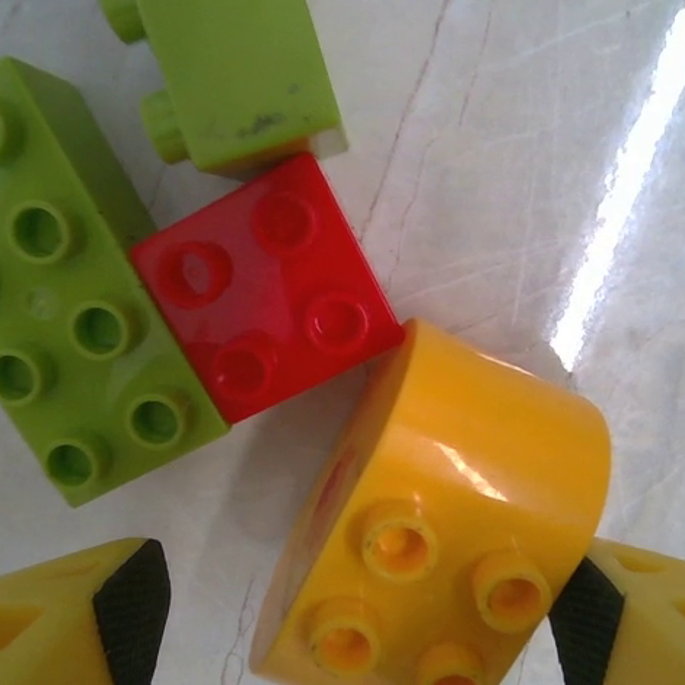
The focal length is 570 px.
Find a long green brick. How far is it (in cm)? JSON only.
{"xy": [32, 277], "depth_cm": 8.6}
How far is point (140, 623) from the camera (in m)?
0.082
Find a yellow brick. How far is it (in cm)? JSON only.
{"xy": [433, 525], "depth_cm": 7.3}
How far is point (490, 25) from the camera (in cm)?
9.4
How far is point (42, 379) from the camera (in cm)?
8.7
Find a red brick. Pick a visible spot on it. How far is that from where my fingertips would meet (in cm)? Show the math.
Where the fingertips would meet: at (356, 568), depth: about 9.3 cm
Red brick: at (265, 284), depth: about 8.6 cm
Forward = object depth - fingertip depth = 8.6 - 9.3 = -0.7 cm
Right of the fingertips: about -1.4 cm
Down from the fingertips: about -4.5 cm
Straight-line distance = sqrt(forward^2 + right^2 + down^2) = sqrt((-0.7)^2 + (-1.4)^2 + (-4.5)^2) = 4.8 cm
